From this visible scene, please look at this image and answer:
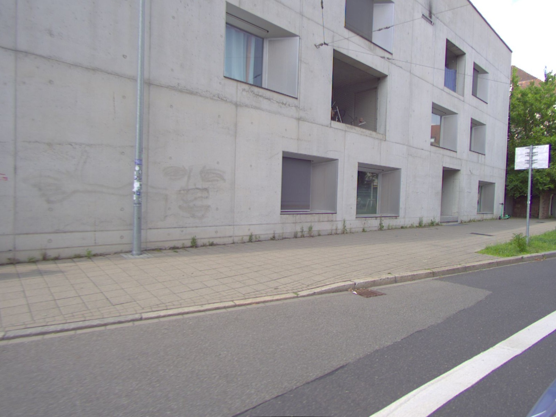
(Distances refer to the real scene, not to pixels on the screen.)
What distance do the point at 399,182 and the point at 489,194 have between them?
41.3 feet

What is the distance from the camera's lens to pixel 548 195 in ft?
88.7

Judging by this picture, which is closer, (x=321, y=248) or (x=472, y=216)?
(x=321, y=248)

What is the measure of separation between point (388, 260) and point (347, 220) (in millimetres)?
5078

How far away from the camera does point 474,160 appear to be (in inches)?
821

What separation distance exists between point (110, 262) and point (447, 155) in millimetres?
17367

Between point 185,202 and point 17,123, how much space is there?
142 inches

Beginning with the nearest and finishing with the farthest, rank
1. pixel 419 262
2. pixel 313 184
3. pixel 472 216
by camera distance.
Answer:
1. pixel 419 262
2. pixel 313 184
3. pixel 472 216

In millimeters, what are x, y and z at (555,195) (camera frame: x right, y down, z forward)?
(25440, -1151, 30525)

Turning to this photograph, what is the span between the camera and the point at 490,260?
27.8ft

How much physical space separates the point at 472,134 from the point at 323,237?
1472cm

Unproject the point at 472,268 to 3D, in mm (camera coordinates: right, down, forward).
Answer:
(4673, 1380, 8097)

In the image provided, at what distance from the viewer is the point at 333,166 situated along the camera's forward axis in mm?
12539

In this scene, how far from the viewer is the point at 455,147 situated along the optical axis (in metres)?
19.2

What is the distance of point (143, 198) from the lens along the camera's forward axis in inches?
321

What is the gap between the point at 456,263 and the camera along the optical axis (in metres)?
8.11

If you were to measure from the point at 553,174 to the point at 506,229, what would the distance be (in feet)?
44.1

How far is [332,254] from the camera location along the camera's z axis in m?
8.45

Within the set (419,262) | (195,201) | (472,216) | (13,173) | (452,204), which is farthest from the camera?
(472,216)

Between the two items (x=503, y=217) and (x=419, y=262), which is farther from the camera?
(x=503, y=217)

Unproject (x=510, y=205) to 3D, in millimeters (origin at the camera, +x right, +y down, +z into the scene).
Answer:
(19337, -265, 27876)

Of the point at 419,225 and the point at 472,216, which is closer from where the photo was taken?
the point at 419,225

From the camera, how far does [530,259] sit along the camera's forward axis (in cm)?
950
